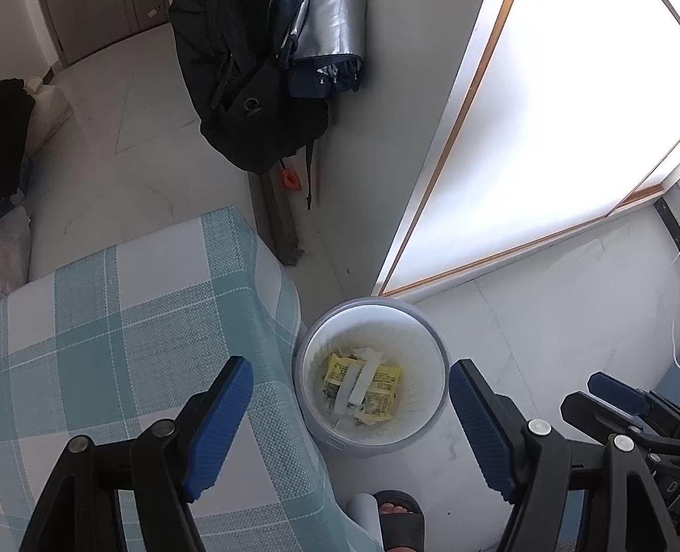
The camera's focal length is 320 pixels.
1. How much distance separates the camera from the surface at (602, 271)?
Estimated at 759 millimeters.
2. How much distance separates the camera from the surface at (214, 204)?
Estimated at 741 millimeters.
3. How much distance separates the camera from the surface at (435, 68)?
Estimated at 179 millimeters.
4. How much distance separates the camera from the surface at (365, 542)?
Estimated at 260 millimeters.
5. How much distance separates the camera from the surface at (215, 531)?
Estimated at 137 millimeters.
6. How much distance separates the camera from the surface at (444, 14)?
Estimated at 143 millimeters.
